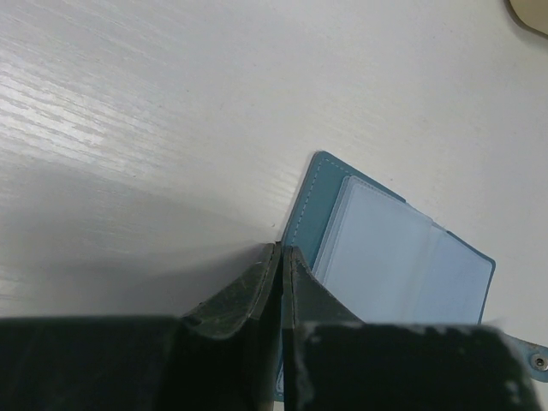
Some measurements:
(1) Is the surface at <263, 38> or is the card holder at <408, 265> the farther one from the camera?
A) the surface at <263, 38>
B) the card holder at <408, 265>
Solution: B
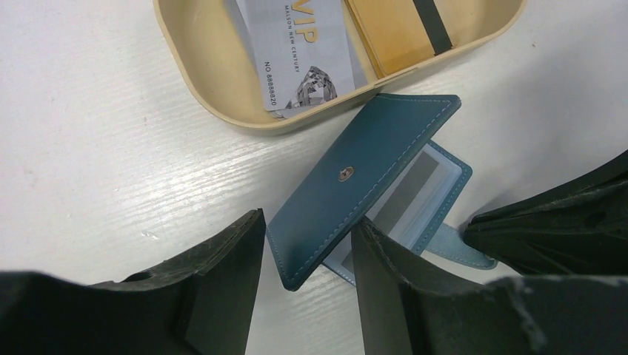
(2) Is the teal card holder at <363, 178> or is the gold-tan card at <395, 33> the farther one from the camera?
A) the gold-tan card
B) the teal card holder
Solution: A
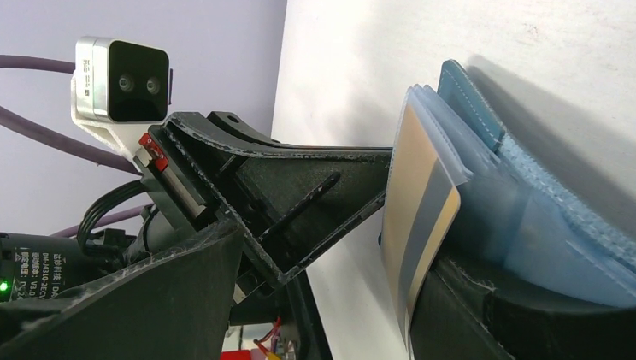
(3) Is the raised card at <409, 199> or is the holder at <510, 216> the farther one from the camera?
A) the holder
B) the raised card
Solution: B
